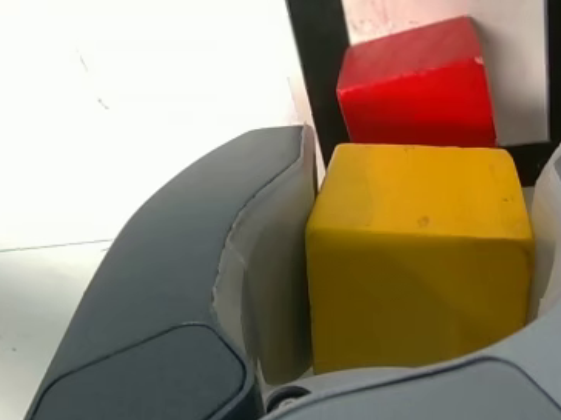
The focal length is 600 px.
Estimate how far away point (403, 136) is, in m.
0.172
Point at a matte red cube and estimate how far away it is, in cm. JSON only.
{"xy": [410, 86], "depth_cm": 16.5}
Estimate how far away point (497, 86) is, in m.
0.199
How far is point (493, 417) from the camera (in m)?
0.057
